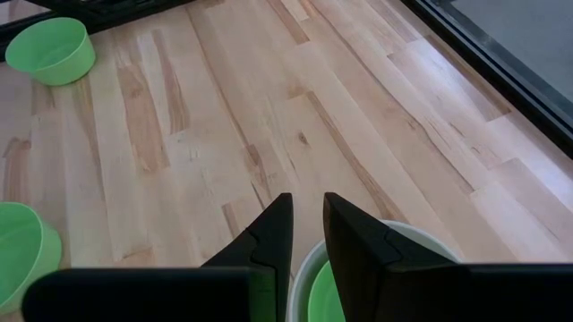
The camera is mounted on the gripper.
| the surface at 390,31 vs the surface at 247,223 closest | the surface at 247,223 |
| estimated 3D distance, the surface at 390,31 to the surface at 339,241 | 48 cm |
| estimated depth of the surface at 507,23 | 44 cm |
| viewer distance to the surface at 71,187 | 37 cm |
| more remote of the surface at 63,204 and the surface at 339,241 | the surface at 63,204 |
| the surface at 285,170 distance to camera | 37 cm |
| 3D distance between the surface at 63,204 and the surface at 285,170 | 28 cm |
